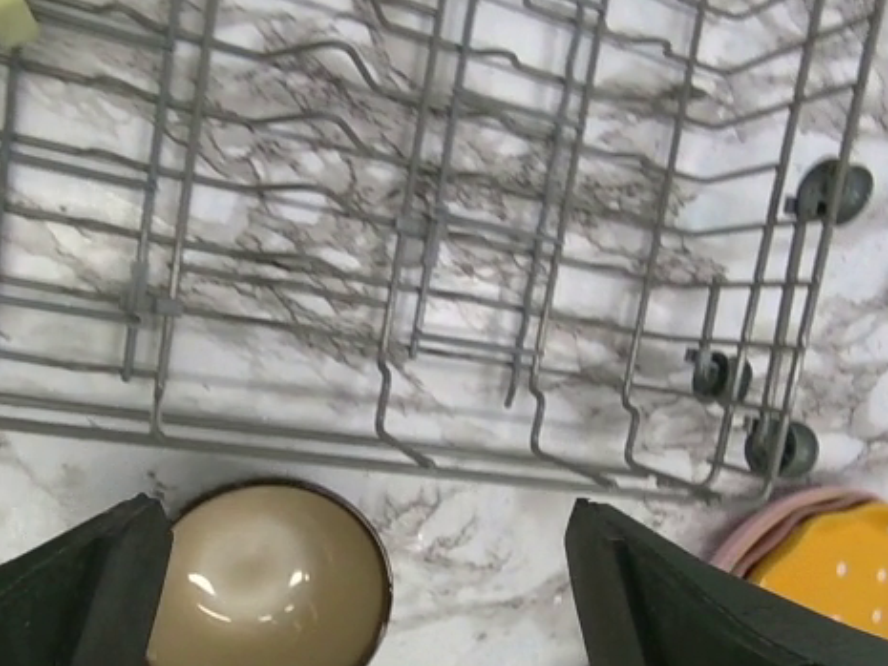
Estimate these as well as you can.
Input: Along the line the hand is pointing, how far ahead of the fingertips does the brown bowl located at (272, 615) lie in centimetres?
Output: 8.5
Input: How far must I translate sideways so my jaws align with the brown bowl located at (272, 615) in centimetres? Use signs: + is right.
Output: -5.6
Input: Give me the side offset to the orange plate located at (871, 567), measured from the fingertips. [centimetres] Use signs: + is right.
Output: +30.0
Input: With 20 centimetres more along my pointing direction, would I still be short of the orange plate located at (871, 567)?
Output: no
